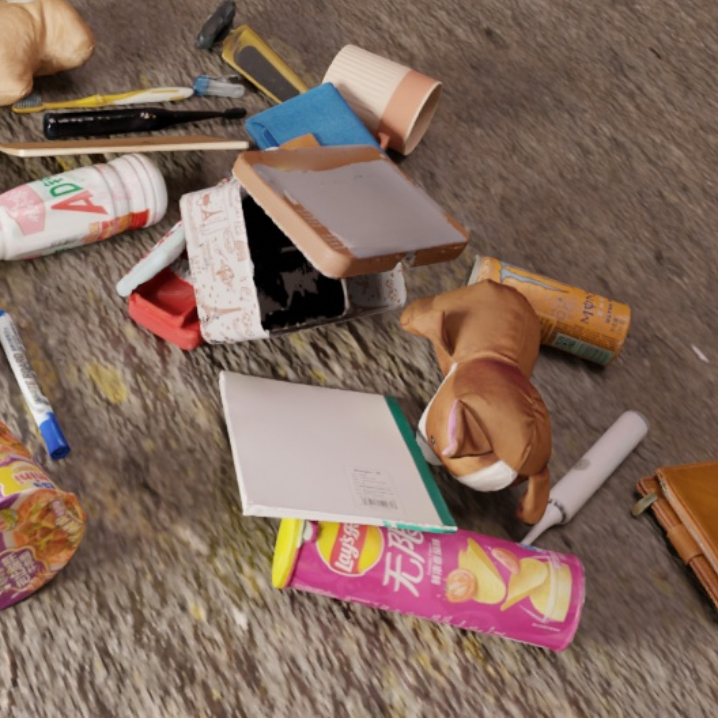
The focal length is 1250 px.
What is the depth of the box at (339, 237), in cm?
100.4
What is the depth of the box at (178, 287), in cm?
108.6
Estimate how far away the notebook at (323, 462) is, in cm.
93.6
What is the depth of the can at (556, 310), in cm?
112.5
